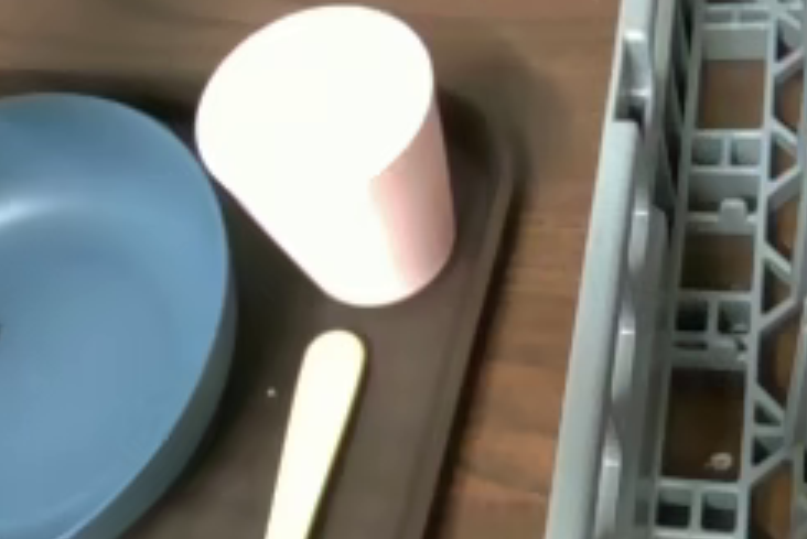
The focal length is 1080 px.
<question>Looking at the picture, what's the actual width of the pink cup at (322, 120) (millimetres)?</question>
<answer>95</answer>
<question>Where along the depth axis is the pink cup at (322, 120), counting from the camera (millimetres)?</question>
<answer>347</answer>
